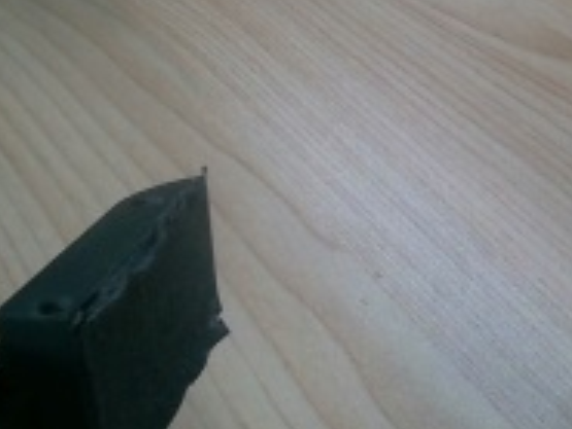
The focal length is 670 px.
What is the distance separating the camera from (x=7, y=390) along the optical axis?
0.235 feet

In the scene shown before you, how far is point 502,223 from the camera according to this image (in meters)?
0.169

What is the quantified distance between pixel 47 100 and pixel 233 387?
0.382 feet

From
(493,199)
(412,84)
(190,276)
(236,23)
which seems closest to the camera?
(190,276)

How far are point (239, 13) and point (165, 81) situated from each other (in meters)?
0.034

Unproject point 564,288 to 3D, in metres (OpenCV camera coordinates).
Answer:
(0.068, 0.019, 0.157)

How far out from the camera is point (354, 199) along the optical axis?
0.184 metres

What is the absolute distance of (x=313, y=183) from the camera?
0.621 ft

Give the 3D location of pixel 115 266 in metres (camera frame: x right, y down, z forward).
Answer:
(-0.017, 0.005, 0.076)

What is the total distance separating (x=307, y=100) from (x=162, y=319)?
13.1cm

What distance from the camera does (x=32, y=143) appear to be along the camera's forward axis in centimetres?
22.1

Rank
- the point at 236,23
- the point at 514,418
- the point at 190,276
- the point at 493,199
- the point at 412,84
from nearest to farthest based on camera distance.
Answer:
1. the point at 190,276
2. the point at 514,418
3. the point at 493,199
4. the point at 412,84
5. the point at 236,23

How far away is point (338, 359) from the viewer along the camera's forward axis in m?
0.164

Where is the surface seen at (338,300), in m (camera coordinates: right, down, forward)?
(0.014, 0.022, 0.171)

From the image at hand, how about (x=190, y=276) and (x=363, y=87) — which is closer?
(x=190, y=276)

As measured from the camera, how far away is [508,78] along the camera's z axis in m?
0.191

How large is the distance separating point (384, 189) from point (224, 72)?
69 millimetres

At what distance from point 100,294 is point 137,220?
1.6 centimetres

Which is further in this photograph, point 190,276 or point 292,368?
point 292,368

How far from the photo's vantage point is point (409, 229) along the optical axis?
0.576 ft

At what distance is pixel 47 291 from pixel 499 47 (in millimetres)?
163

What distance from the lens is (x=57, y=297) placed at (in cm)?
7.2

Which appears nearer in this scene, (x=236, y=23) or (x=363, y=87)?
(x=363, y=87)
